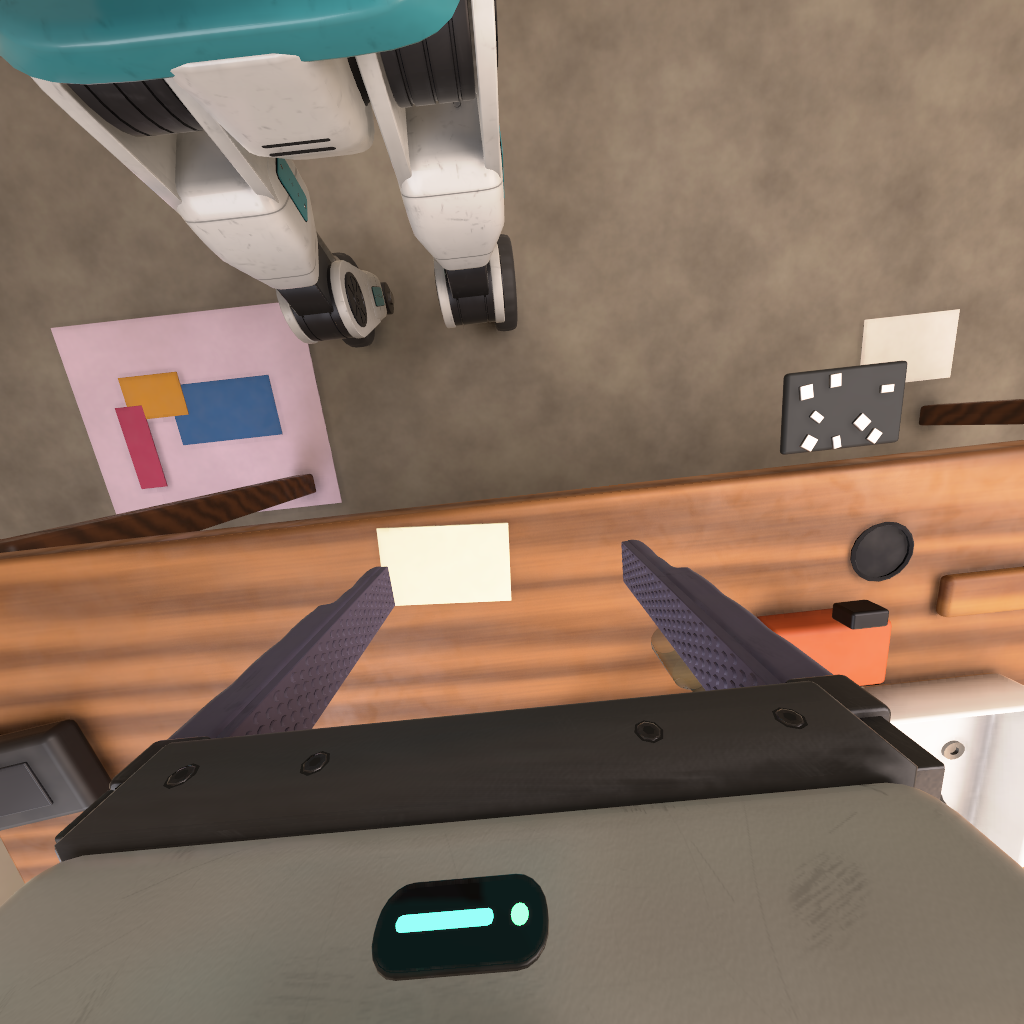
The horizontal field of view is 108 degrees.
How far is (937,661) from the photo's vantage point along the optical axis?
0.442 m

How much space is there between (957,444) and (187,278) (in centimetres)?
234.8

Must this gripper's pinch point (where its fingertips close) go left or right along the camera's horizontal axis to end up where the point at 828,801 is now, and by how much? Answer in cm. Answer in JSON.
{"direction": "right", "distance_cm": 4.5}

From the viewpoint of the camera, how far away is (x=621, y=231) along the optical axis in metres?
1.015

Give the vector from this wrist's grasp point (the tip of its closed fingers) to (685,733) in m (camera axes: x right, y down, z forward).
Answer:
(0.033, 0.003, -0.143)

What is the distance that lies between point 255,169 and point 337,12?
22.3cm

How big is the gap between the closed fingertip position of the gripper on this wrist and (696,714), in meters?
0.144

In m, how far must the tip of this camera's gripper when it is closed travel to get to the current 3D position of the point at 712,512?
0.292

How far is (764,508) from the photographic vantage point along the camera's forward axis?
39.6 cm

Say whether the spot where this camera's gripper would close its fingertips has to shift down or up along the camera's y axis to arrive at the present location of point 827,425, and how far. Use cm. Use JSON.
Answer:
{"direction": "up", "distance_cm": 12.1}

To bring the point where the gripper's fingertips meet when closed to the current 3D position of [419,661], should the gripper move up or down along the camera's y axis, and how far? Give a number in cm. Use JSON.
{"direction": "down", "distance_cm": 13.9}

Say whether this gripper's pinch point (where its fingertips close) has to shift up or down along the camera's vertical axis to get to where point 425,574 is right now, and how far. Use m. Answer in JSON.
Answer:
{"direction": "down", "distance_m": 0.034}

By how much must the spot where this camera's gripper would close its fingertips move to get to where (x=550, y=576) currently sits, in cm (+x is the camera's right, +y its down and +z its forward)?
(4.6, 3.7, 20.2)

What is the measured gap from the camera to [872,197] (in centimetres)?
101.0

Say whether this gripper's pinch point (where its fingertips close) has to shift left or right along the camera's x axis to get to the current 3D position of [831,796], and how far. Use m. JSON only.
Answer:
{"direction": "right", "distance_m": 0.046}

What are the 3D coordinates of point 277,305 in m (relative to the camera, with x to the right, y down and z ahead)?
(-0.655, -0.577, 1.030)

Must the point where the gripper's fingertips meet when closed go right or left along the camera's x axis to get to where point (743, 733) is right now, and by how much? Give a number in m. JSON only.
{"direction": "right", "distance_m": 0.042}

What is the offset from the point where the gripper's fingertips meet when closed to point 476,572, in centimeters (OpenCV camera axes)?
(-3.6, 3.2, 19.7)

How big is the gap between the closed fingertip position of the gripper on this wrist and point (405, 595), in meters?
0.239

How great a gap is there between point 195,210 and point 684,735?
650 mm
